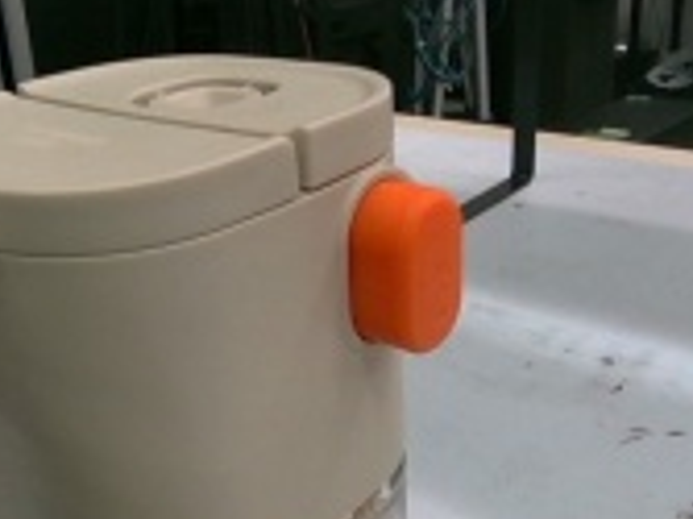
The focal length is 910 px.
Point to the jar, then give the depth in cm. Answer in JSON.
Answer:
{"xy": [168, 392], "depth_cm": 9.5}

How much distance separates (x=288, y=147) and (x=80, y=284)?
0.026m

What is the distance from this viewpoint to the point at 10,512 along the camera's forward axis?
10.8 centimetres

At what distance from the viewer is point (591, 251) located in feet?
1.279

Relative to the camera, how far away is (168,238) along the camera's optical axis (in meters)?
0.089

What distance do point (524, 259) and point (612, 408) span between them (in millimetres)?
115

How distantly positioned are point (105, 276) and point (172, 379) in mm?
14

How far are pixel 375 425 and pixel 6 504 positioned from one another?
48 millimetres

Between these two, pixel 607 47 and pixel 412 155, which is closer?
pixel 412 155

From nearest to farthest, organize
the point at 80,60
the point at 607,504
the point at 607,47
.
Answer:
the point at 607,504 < the point at 80,60 < the point at 607,47

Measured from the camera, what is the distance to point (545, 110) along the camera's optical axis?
8.085 ft

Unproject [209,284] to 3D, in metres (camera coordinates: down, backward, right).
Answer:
(0.003, -0.093, -0.014)

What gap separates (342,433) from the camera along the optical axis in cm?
11.4

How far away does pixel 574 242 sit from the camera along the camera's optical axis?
400 mm

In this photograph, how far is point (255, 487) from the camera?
0.104 metres

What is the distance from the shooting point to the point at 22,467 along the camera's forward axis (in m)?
0.102

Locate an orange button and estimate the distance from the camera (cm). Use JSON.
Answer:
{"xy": [412, 263], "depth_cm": 10.3}

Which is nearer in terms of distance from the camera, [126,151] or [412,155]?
[126,151]

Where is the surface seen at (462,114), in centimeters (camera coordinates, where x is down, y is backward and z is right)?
(-39.3, -251.5, 30.2)
